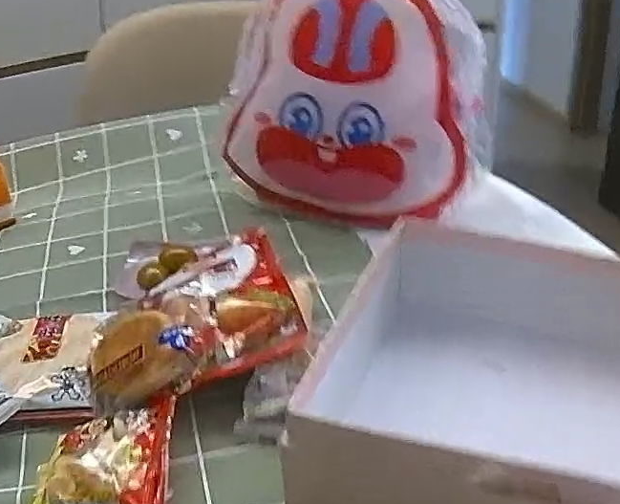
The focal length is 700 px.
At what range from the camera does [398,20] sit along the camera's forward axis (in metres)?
0.512

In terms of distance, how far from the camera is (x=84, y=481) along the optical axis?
1.066ft

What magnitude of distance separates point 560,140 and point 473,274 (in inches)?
110.96

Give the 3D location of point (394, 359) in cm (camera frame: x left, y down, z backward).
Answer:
(-5.0, 6.3, -42.1)

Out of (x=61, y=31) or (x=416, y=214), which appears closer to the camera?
(x=416, y=214)

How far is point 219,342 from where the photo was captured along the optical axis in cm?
38.3

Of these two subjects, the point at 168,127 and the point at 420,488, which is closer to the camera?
the point at 420,488

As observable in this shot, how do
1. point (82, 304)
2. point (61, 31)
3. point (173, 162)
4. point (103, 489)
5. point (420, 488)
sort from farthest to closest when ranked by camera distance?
point (61, 31), point (173, 162), point (82, 304), point (103, 489), point (420, 488)

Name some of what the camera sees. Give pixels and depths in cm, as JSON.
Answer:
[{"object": "box", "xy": [508, 500], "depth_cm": 26.4}]

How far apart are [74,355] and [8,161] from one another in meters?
0.381

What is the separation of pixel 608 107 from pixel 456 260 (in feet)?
9.936

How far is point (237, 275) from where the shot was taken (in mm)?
442

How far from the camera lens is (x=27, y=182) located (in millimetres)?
704

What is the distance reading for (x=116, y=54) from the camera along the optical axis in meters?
1.022

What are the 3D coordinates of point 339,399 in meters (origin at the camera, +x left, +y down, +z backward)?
(-0.015, 0.074, -0.356)

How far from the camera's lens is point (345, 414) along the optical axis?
1.217 feet

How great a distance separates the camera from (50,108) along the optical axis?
1.427m

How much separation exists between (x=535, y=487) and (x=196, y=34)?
907 mm
